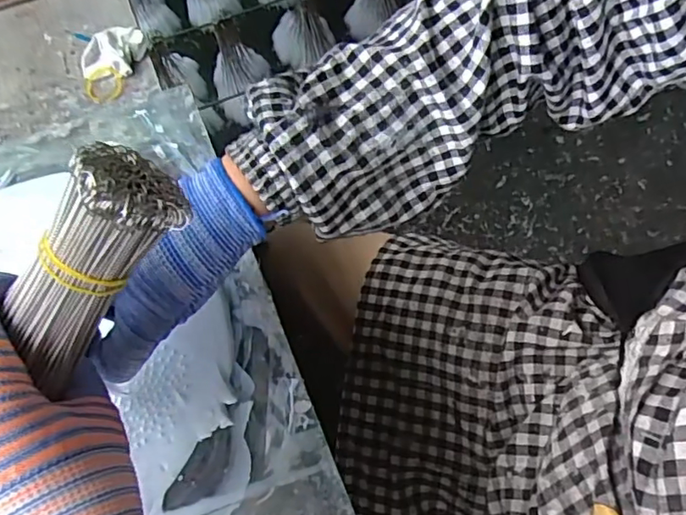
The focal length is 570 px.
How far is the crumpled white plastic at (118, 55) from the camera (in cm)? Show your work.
Endpoints: (82, 52), (146, 52)
Actual size ≈ 5.3 cm
Size in the image = 146 − 82 = 64 px
Distance from the camera = focal length × actual size / size in the image = 570 × 5.3 / 64 = 47.2 cm
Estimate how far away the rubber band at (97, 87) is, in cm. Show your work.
Endpoints: (84, 84), (124, 84)
Actual size ≈ 3.3 cm
Size in the image = 124 − 84 = 40 px
Distance from the camera = focal length × actual size / size in the image = 570 × 3.3 / 40 = 47.0 cm
